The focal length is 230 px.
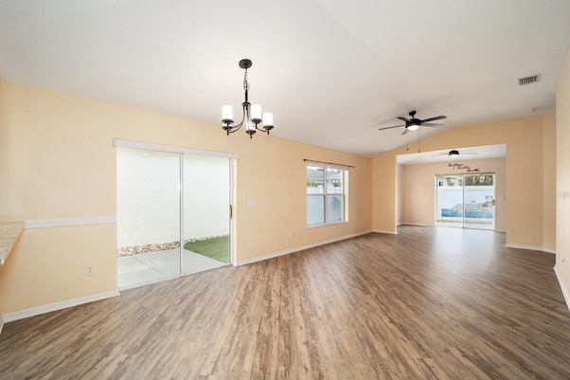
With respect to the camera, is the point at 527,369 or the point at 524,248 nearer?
the point at 527,369

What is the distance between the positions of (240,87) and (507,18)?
2958 mm

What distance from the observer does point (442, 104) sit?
452cm

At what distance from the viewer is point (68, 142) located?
2.94 metres

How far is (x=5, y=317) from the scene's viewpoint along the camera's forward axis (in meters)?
2.52

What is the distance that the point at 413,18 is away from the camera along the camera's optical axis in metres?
2.24

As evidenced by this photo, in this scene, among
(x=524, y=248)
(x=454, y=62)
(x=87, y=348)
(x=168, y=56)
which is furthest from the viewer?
(x=524, y=248)

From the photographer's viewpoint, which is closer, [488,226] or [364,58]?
[364,58]

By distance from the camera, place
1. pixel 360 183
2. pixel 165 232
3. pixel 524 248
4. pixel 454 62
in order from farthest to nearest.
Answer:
pixel 360 183 > pixel 524 248 > pixel 165 232 > pixel 454 62

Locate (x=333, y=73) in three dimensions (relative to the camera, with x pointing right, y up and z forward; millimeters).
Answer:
(656, 1553, 3130)

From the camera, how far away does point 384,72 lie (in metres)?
3.23

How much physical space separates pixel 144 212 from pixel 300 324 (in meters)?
2.92

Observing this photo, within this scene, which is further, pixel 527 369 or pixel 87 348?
pixel 87 348

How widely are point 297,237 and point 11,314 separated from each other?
458 cm

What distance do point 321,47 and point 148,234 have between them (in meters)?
3.68

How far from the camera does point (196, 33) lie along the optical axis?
2.25 metres

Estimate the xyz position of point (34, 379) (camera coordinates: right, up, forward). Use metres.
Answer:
(-1.87, -1.42, 1.74)

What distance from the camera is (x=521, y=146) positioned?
5578 millimetres

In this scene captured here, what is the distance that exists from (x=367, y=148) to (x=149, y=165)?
232 inches

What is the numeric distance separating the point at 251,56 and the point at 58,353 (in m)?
3.38

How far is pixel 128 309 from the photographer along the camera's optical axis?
282 cm

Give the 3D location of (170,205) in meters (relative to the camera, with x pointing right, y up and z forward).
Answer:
(-1.90, -0.26, 3.91)

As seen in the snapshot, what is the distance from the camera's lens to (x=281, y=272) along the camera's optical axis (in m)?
4.11
